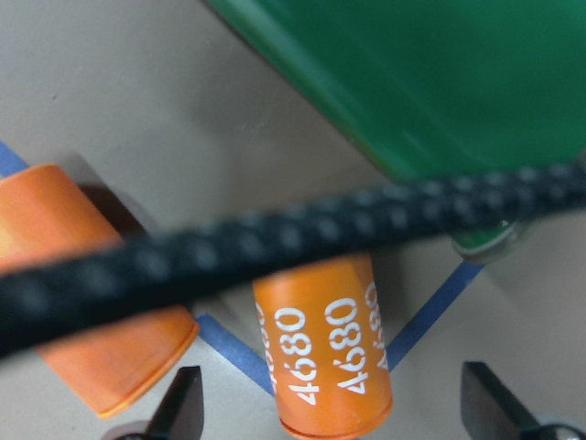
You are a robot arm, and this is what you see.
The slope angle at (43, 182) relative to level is 45 degrees.
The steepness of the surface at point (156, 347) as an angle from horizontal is 25 degrees.
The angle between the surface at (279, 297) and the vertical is 47 degrees.
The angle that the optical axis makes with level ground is 81 degrees.
